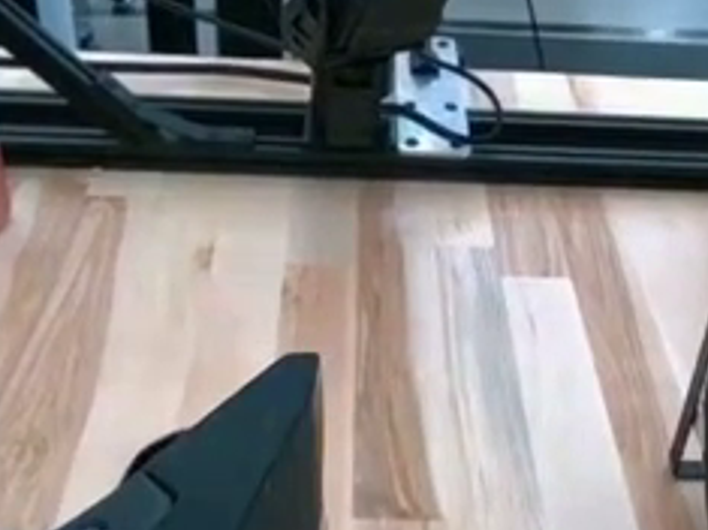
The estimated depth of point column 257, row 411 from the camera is nine centimetres.
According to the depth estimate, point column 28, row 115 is seventy-one centimetres from the camera.
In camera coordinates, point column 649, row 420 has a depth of fifty-one centimetres.
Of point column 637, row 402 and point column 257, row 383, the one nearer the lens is point column 257, row 383.
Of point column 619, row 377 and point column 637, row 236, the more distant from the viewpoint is point column 637, row 236.
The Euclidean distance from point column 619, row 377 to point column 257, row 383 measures forty-six centimetres.
